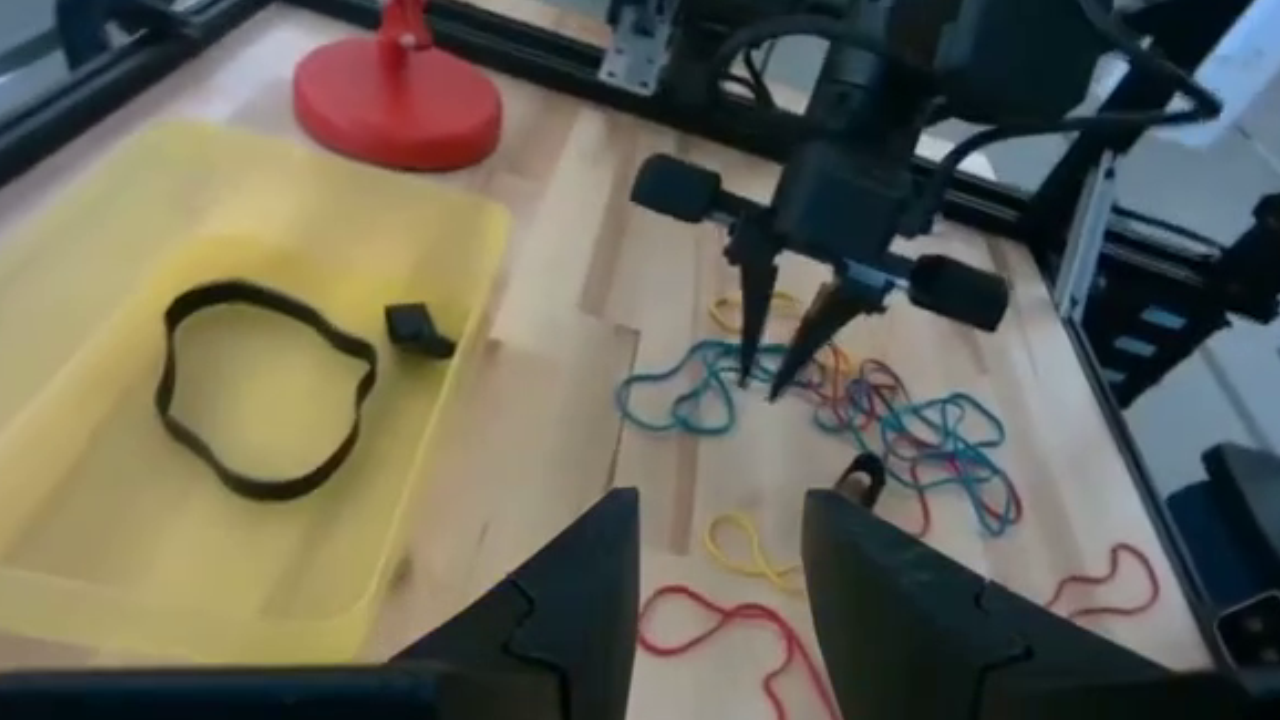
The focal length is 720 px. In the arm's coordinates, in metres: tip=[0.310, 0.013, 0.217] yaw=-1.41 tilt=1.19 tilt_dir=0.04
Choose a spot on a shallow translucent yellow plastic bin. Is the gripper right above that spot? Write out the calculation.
Shallow translucent yellow plastic bin: at (109, 554)
Where the gripper would land: below the picture
Error right in the picture: about -0.177 m
Error up in the picture: about 0.096 m
Picture right, in the arm's axes = (cos(yaw), sin(yaw)) = (cos(-1.41), sin(-1.41)) = (0.160, -0.987)
Picture up, in the arm's axes = (-sin(yaw), cos(yaw)) = (0.987, 0.160)
Move = error right * picture right + error up * picture up = -0.177 * (0.160, -0.987) + 0.096 * (0.987, 0.160) = (0.066, 0.190) m
Target = tip + move = (0.310, 0.013) + (0.066, 0.190) = (0.376, 0.203) m
Distance to move = sqrt(0.066^2 + 0.190^2) = 0.201 m
Lined up (within 0.02 m)? 0.201 >= 0.02, so no
